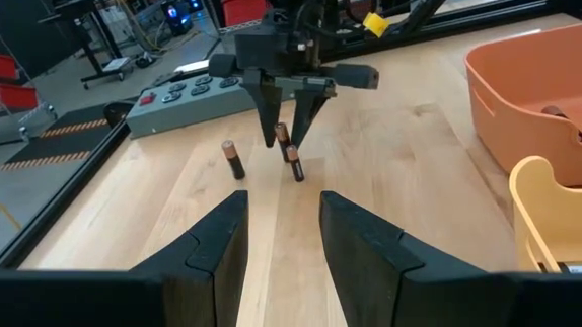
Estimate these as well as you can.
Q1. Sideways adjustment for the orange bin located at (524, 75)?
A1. right 26.4 centimeters

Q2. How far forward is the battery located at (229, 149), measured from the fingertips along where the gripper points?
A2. 25.5 centimeters

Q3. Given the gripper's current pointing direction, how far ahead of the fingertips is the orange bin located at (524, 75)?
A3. 24.7 centimeters

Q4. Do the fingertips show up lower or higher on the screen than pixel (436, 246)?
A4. higher

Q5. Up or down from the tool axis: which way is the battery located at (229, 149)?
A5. down

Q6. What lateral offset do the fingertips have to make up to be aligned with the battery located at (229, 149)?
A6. left 4.6 centimeters

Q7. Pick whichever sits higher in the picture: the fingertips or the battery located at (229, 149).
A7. the battery located at (229, 149)

